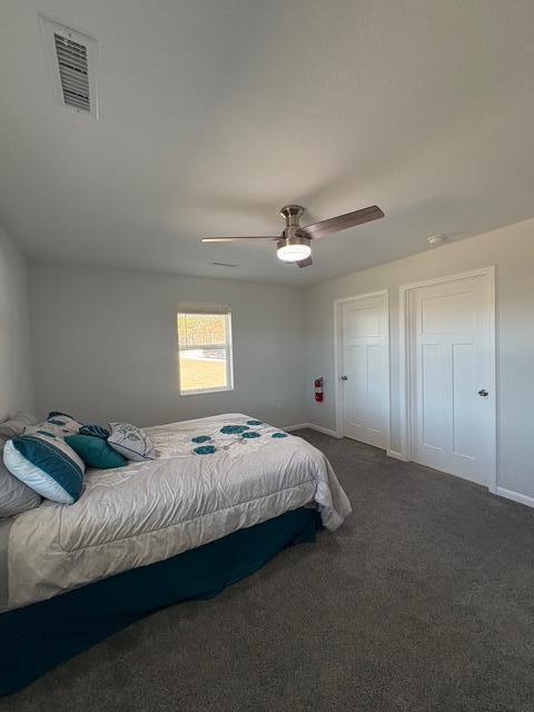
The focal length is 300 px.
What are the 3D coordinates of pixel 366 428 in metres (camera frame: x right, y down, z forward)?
(1.44, 1.05, 4.34)

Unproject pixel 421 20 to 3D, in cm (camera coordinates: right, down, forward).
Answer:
(50, -109, 98)

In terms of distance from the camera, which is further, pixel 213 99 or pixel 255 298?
pixel 255 298

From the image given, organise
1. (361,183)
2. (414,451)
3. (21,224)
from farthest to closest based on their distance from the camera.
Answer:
(414,451)
(21,224)
(361,183)

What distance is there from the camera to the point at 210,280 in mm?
4410

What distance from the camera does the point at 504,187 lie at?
204 cm

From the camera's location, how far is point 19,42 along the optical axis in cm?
102

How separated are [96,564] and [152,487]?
41 centimetres

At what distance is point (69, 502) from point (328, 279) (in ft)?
13.8

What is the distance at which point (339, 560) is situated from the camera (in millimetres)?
2070

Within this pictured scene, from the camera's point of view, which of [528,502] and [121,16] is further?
[528,502]

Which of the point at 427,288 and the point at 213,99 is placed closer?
the point at 213,99

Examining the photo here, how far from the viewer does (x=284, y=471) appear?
2.09m

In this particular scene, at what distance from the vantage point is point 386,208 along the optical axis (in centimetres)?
229

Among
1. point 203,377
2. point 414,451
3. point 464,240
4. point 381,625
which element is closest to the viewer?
point 381,625

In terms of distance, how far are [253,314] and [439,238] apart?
2.71 metres

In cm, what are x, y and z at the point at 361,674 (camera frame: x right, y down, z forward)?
(42, 144, 136)

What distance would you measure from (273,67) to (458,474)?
382 cm

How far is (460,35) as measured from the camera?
3.36 feet

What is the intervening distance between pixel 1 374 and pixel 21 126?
1.75 m

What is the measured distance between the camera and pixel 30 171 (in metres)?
1.73

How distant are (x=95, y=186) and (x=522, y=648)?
3.43m

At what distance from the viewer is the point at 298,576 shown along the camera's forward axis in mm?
1931
